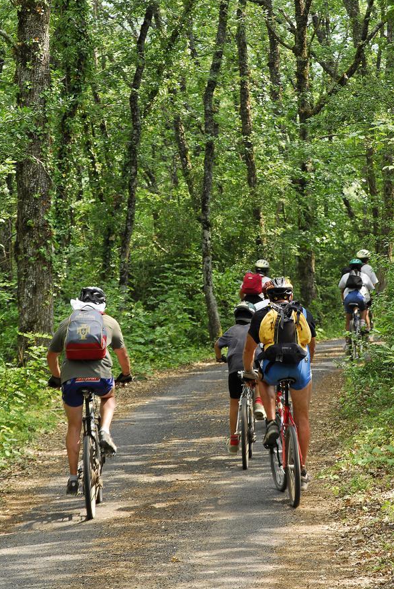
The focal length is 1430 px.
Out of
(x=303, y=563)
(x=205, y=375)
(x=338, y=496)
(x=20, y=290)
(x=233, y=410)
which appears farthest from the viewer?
(x=205, y=375)

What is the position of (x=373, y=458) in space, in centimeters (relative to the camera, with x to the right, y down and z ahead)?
(194, 180, 1574)

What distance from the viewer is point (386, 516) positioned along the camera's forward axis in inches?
498

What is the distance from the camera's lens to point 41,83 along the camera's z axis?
2621cm

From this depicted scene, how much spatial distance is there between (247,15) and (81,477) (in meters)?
29.1

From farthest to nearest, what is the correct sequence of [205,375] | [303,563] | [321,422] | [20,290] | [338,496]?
1. [205,375]
2. [20,290]
3. [321,422]
4. [338,496]
5. [303,563]

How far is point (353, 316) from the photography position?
28.2 meters

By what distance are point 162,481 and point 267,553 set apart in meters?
4.91

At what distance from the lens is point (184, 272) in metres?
47.1

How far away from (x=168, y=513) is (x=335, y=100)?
22.6 m

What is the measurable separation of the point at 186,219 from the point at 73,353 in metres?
34.6

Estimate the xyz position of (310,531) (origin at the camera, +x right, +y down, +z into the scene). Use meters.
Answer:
(0.98, 2.06, 12.41)

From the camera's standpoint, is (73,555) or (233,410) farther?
(233,410)

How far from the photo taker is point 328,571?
10701 mm

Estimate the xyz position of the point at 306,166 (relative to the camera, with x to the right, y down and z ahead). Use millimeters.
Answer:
(3545, -4129, 46315)

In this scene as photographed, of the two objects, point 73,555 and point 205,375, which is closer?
point 73,555

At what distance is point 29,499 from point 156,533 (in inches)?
132

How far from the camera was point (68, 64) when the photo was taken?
113ft

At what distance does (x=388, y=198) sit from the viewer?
146ft

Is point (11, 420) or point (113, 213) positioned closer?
point (11, 420)

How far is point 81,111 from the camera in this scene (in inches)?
1463

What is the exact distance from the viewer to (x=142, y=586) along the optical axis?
411 inches

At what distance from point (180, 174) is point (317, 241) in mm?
20391
